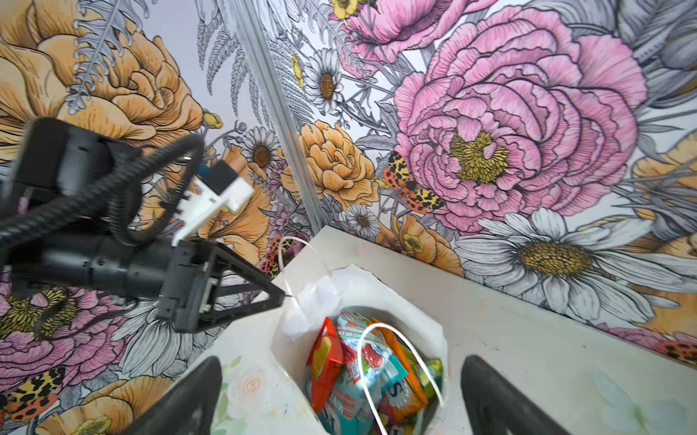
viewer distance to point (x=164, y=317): 20.3 cm.
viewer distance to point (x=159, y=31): 42.5 cm.
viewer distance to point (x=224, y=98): 53.2 cm.
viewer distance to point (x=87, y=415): 48.7 cm.
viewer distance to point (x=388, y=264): 67.7 cm.
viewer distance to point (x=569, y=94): 30.7 cm.
